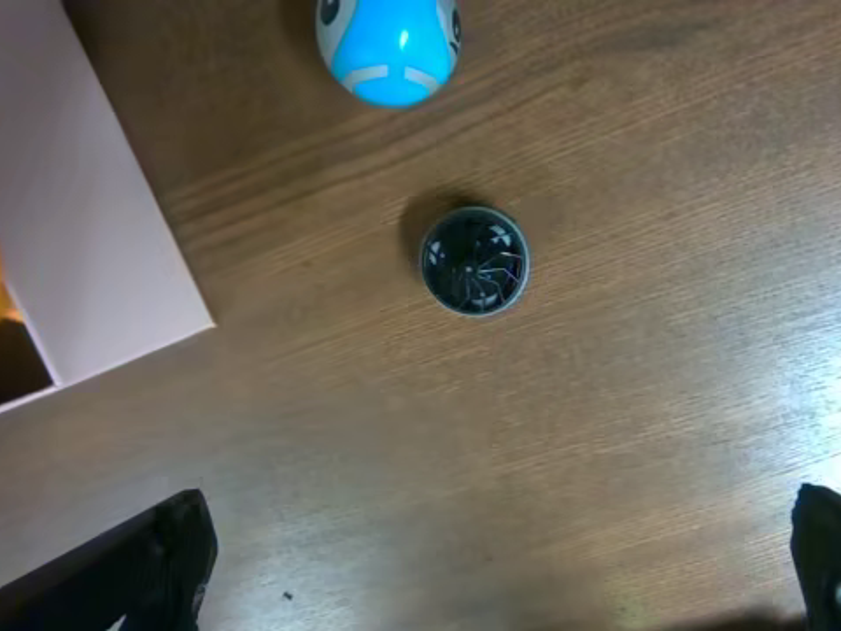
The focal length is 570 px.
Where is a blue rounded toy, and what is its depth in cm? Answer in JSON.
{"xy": [389, 41], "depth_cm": 21.9}
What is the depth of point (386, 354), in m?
0.310
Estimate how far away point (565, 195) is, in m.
0.279
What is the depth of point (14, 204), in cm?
31.5
